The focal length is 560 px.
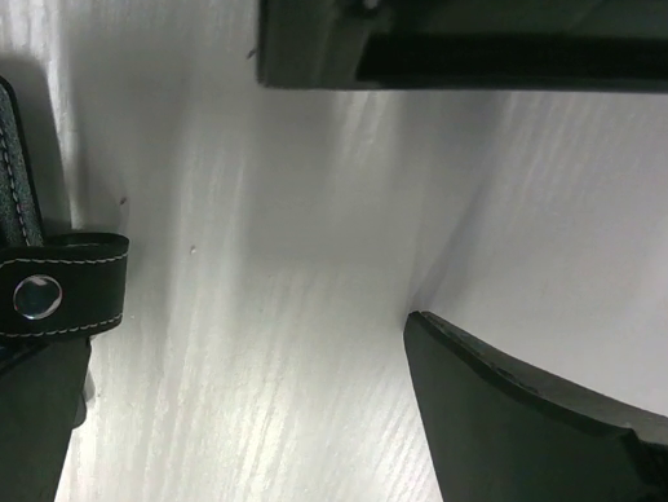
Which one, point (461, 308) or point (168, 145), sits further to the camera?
point (461, 308)

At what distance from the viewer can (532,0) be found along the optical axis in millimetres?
79

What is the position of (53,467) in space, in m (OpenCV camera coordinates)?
(-0.062, 0.048, 0.115)

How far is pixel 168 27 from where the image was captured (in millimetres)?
110

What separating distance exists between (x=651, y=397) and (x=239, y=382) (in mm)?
128

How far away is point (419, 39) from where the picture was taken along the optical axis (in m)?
0.082

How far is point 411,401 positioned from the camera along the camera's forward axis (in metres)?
0.175

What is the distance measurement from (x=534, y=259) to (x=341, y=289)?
0.050 m

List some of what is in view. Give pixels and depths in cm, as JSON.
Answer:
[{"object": "card holder", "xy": [0, 142], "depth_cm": 10.7}]

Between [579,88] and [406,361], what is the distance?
0.305 feet

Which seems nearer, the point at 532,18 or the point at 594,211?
the point at 532,18

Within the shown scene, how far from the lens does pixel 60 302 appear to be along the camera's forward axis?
0.360 ft

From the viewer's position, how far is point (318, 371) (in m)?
0.164

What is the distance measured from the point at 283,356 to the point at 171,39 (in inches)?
3.53

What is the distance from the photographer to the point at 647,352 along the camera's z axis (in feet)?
0.580

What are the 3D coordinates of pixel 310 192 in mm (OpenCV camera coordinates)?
(-6, -14, 134)

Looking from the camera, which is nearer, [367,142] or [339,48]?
[339,48]

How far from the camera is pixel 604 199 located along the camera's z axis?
0.481 feet
